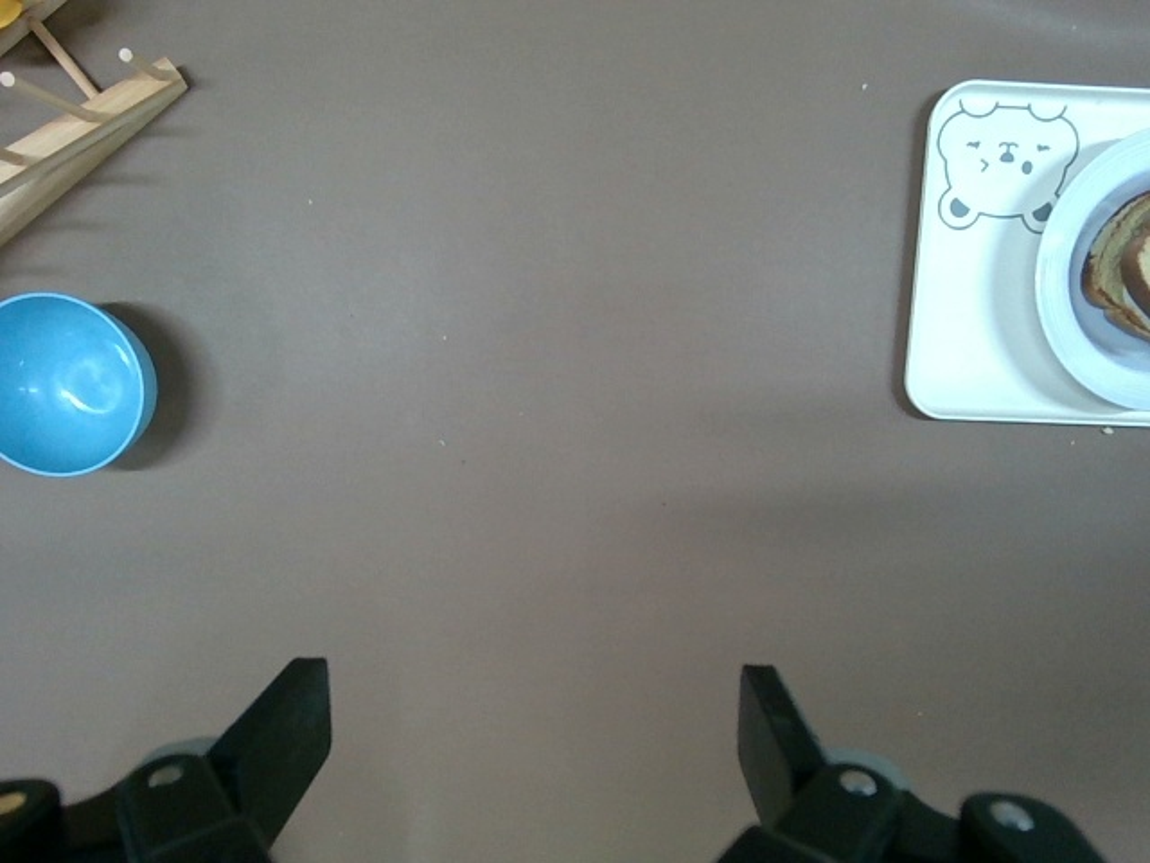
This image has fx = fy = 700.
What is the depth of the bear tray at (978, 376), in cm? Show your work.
True span ≈ 27.0 cm
Opposite edges: (1026, 422), (1039, 84)
Apparent span = √((1039 - 1026)² + (422 - 84)²) = 338 px
Distance from the camera = focal length × true span / apparent span = 700 × 27.0 / 338 = 55.9 cm
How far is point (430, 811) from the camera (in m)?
0.612
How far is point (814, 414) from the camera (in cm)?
57.9
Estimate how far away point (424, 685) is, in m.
0.598
